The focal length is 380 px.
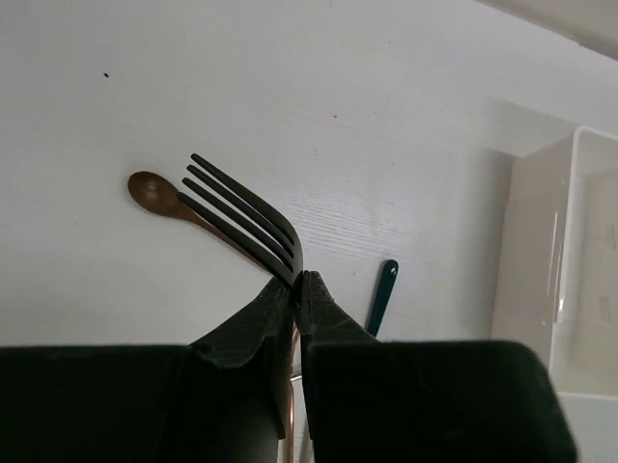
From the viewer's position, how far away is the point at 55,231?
32.1 centimetres

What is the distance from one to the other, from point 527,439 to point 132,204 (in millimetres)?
361

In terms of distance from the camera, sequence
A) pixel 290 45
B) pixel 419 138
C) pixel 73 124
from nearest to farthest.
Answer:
pixel 73 124 < pixel 290 45 < pixel 419 138

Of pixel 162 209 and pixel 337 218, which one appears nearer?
pixel 162 209

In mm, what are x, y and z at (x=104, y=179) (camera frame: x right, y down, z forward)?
(-185, -51, 334)

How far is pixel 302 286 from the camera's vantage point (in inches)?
5.23

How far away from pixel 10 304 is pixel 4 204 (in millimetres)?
84

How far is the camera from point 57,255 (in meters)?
0.321

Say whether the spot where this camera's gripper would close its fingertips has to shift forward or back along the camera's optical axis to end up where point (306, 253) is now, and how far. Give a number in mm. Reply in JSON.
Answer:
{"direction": "forward", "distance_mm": 234}

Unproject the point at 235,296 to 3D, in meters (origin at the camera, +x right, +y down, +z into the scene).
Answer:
(-0.073, 0.057, 0.361)

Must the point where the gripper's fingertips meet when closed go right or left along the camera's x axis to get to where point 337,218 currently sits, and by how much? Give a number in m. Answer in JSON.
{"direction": "right", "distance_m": 0.033}

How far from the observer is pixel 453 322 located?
428mm

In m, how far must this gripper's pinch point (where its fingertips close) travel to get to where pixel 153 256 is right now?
0.237

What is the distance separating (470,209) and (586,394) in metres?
0.227

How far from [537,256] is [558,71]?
273mm

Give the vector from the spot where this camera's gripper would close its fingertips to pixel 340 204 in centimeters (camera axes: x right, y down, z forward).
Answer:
(3.6, -5.1, 24.7)

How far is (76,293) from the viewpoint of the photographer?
0.323 metres

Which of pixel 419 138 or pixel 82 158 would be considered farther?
pixel 419 138

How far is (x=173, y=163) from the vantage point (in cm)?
35.2

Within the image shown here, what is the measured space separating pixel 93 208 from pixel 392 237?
0.293 metres

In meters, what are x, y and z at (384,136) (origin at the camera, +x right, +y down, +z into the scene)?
(0.080, -0.111, 0.415)

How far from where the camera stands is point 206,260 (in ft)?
1.166

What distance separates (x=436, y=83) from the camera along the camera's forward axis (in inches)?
17.25

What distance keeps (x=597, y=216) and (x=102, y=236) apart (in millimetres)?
564

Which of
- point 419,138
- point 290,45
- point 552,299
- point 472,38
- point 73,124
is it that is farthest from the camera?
point 472,38

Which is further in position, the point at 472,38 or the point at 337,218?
the point at 472,38

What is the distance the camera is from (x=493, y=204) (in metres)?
0.452
